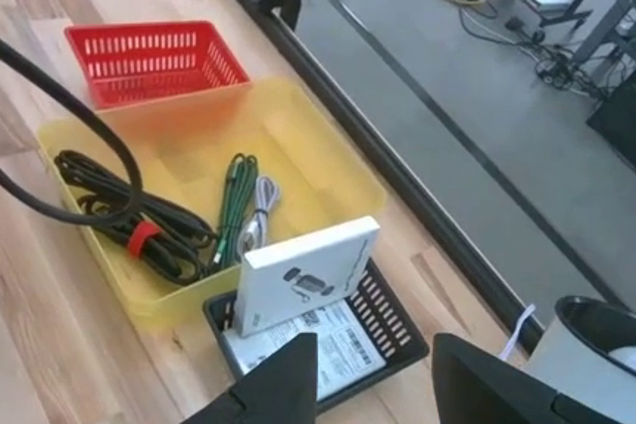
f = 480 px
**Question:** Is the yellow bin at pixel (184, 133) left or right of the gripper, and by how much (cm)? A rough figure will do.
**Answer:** Best guess: 16 centimeters to the left.

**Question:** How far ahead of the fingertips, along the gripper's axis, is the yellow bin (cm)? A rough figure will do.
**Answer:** Something like 41 centimeters.

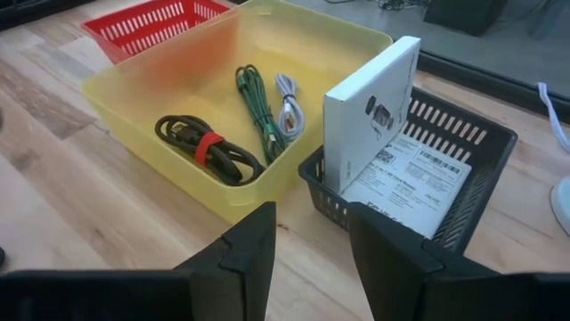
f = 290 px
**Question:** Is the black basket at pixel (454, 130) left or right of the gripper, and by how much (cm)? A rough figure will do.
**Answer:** Best guess: 14 centimeters to the right.

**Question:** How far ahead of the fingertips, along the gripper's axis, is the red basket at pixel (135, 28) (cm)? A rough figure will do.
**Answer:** Something like 31 centimeters.

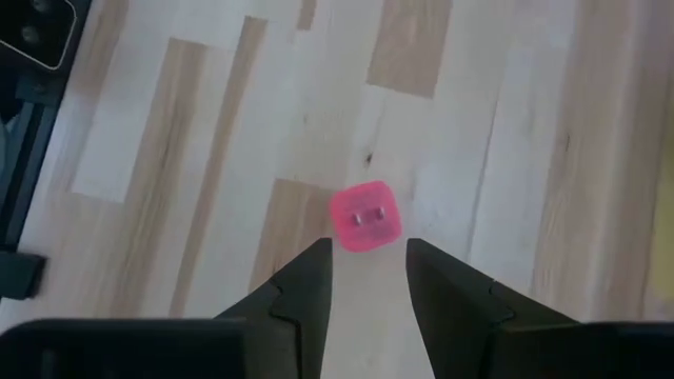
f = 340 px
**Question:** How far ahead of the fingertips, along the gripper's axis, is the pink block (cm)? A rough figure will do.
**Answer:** Something like 7 centimeters.

